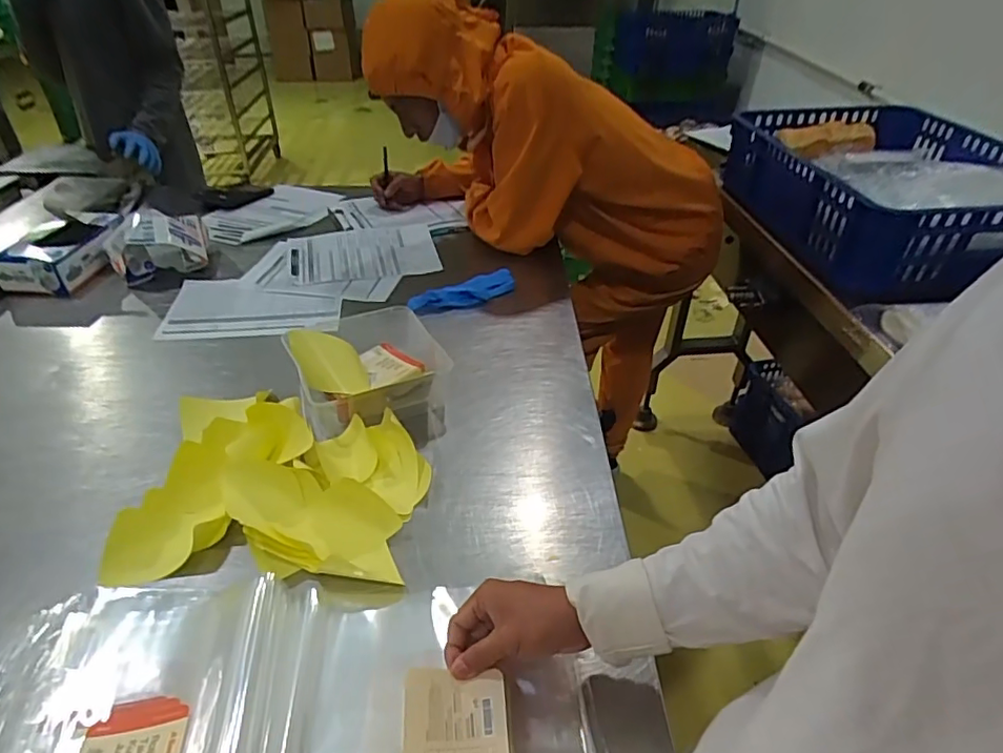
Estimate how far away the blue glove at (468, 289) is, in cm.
104.7
